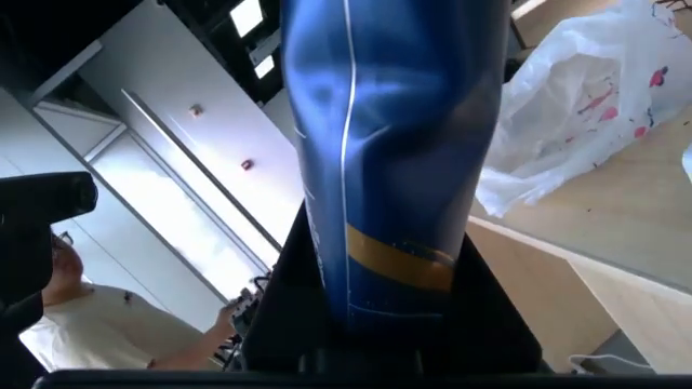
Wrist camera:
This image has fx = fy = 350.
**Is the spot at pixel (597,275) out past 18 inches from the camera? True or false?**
False.

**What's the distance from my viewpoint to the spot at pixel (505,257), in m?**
1.237 metres.

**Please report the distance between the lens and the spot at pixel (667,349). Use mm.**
334 millimetres.

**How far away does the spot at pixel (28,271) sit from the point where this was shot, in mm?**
192 millimetres.

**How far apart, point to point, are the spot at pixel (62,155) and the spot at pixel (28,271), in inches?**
88.7 inches.

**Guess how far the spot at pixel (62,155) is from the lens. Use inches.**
77.2 inches.

